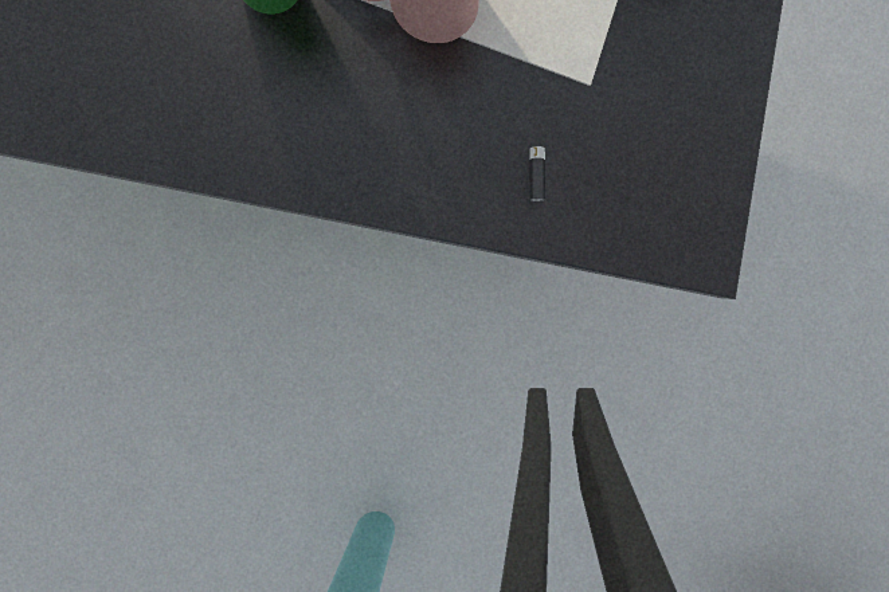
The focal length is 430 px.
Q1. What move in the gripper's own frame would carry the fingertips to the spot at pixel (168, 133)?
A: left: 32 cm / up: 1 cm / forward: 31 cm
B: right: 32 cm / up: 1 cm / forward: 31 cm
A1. A

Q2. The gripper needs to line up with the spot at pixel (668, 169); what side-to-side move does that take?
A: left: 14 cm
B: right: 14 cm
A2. B

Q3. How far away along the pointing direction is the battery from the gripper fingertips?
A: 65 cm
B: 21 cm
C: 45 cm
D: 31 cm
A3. D

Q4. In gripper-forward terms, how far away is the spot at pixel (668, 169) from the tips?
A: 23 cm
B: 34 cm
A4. B

